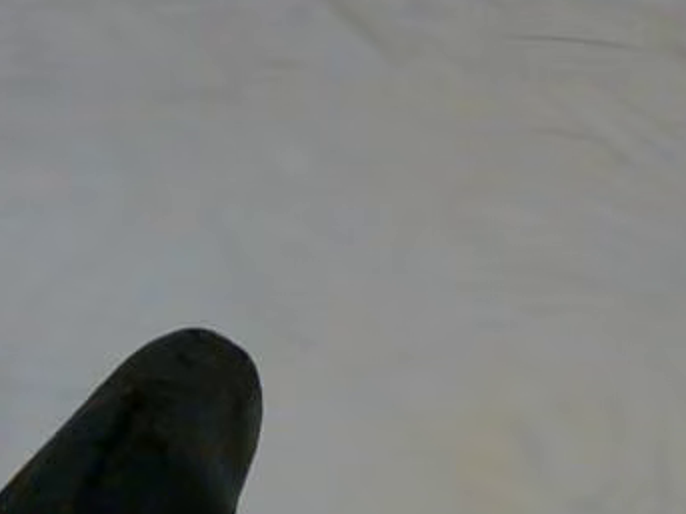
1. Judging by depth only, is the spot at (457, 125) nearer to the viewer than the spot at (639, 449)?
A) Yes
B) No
B
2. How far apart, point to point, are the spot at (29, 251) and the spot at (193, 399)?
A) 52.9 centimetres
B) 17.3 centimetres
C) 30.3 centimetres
C
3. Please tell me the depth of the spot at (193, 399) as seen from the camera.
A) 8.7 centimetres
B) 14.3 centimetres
A
